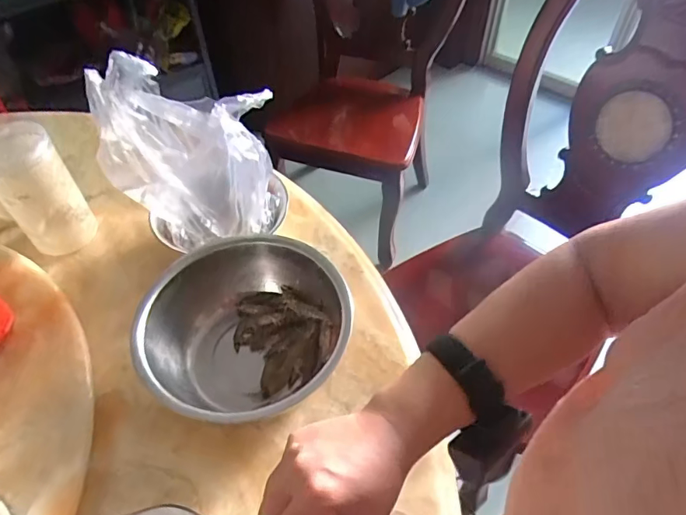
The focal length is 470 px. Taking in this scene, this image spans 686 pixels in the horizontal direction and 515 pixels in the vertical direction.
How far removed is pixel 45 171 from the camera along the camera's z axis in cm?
55.9

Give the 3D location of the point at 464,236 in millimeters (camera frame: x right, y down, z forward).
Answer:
(281, -48, 1093)

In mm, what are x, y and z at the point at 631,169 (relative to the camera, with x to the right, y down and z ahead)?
(537, -164, 880)

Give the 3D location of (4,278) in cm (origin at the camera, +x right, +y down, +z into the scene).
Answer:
(-39.7, 2.4, 55.5)

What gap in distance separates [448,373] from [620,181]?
2.495 ft

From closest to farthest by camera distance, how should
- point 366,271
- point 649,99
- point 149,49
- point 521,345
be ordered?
point 521,345, point 366,271, point 649,99, point 149,49

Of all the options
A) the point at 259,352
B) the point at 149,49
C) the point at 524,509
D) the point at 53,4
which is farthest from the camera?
the point at 149,49

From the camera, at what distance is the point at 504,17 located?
2.035m

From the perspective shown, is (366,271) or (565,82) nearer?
(366,271)

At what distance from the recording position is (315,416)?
48.2 cm

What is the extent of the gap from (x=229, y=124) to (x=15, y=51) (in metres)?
1.243

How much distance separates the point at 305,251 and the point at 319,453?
25.4 cm

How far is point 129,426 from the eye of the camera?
1.557 feet

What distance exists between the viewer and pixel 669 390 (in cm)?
21.7

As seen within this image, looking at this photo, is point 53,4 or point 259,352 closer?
point 259,352

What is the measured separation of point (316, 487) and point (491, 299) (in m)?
0.189

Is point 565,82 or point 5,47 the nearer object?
point 5,47

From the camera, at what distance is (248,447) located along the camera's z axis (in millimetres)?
468

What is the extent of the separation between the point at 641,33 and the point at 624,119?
14.0 centimetres

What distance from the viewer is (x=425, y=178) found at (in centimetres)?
189.2

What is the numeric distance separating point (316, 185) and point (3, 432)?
3.683 ft

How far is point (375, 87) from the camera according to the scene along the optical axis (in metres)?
1.530

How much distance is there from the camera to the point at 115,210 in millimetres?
679
